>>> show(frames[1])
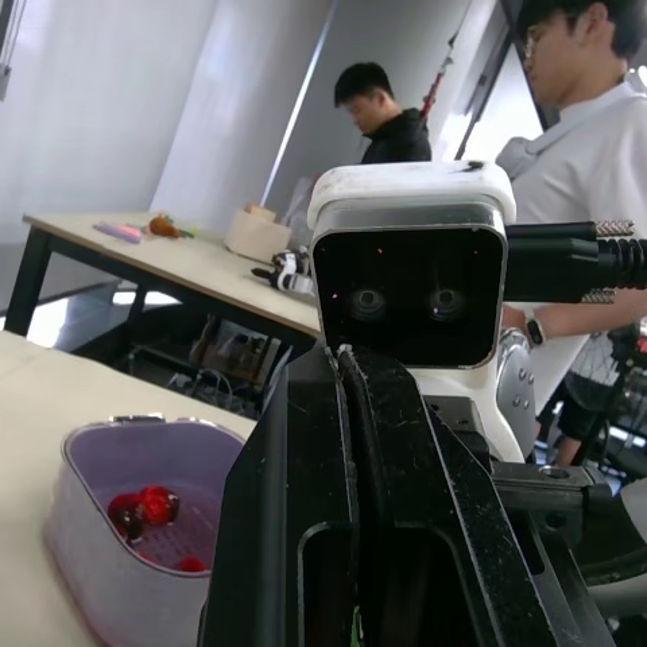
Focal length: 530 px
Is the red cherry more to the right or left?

left

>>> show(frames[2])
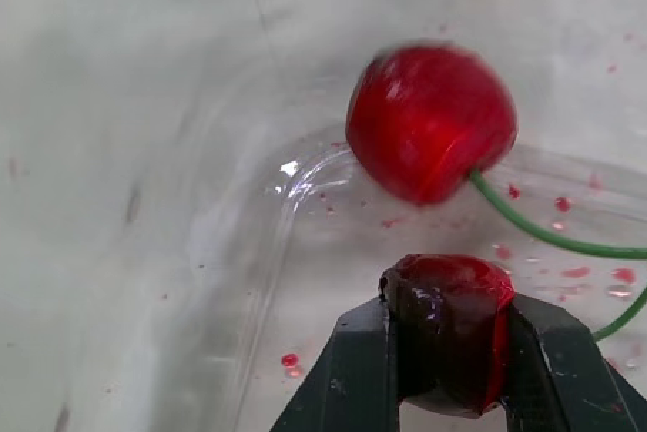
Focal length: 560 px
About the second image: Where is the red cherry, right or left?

right

